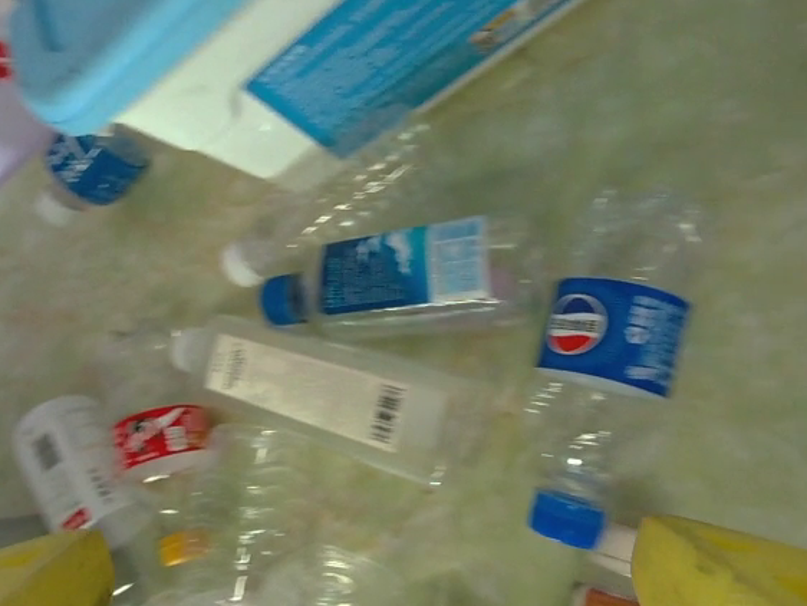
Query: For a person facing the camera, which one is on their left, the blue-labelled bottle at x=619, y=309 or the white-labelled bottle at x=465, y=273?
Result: The blue-labelled bottle
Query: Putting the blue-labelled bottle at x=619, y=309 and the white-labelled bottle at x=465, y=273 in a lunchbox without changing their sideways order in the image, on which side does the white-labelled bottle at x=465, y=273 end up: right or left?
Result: Left
